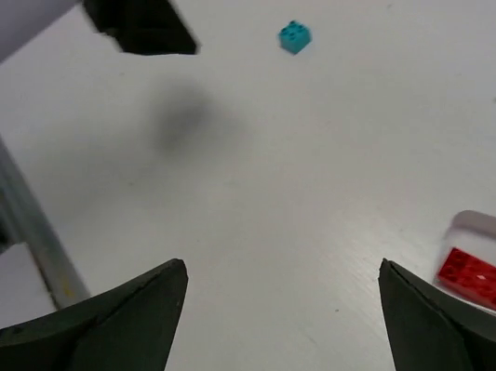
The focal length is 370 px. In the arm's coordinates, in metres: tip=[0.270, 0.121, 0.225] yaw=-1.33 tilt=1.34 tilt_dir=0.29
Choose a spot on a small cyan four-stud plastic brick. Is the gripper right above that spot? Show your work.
Small cyan four-stud plastic brick: at (294, 36)
Spot straight below the gripper: (335, 343)
Error right in the picture ≈ -0.036 m
Error up in the picture ≈ 0.383 m
Picture right, in the arm's axes = (cos(yaw), sin(yaw)) = (cos(-1.33), sin(-1.33)) = (0.238, -0.971)
Picture up, in the arm's axes = (-sin(yaw), cos(yaw)) = (0.971, 0.238)
Move = error right * picture right + error up * picture up = -0.036 * (0.238, -0.971) + 0.383 * (0.971, 0.238) = (0.363, 0.126) m
New position = tip + move = (0.270, 0.121) + (0.363, 0.126) = (0.633, 0.247) m
Distance to move = sqrt(0.363^2 + 0.126^2) = 0.384 m
Lined up (within 0.02 m)? 0.384 >= 0.02, so no
